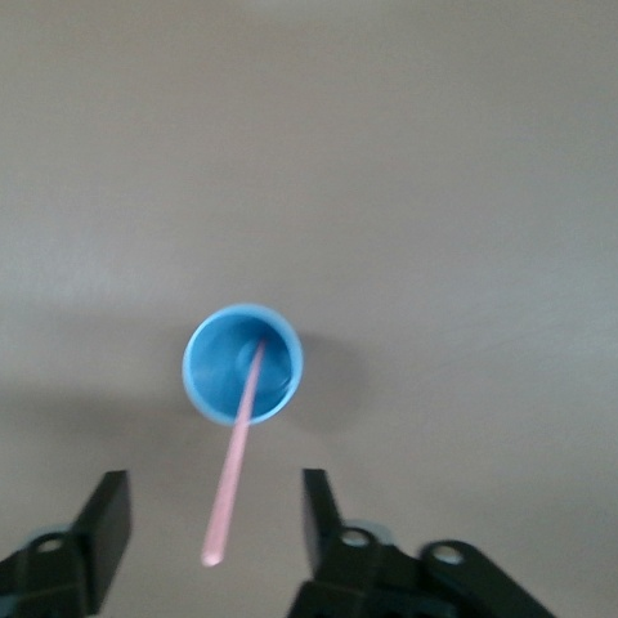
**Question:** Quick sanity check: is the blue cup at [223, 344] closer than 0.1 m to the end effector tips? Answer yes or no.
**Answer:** no

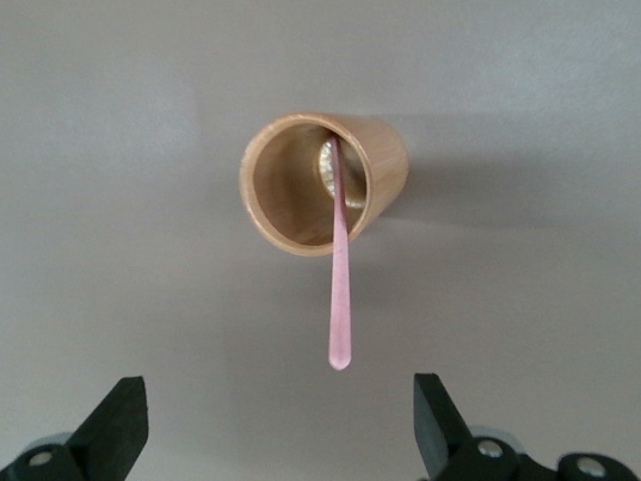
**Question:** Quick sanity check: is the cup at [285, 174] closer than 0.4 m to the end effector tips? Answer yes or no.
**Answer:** yes

